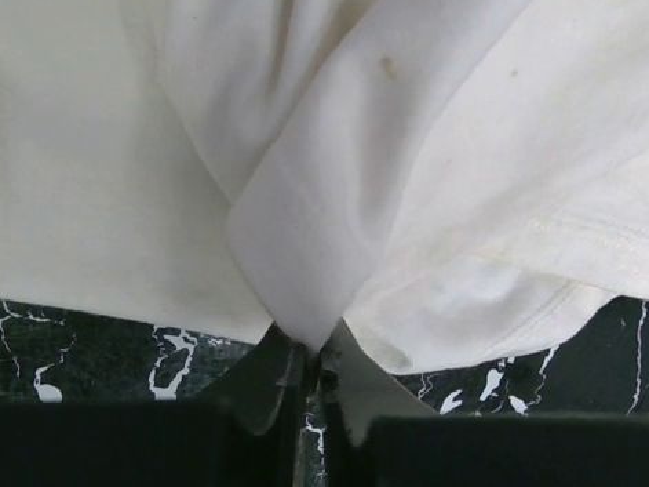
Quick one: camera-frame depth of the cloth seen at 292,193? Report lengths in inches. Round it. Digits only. 4
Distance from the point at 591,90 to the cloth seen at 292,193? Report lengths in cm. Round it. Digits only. 9
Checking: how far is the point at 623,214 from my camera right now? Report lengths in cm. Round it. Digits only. 17
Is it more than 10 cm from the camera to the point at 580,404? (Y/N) Y
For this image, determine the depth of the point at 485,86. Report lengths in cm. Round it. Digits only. 14
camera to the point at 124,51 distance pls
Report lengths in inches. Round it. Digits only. 5
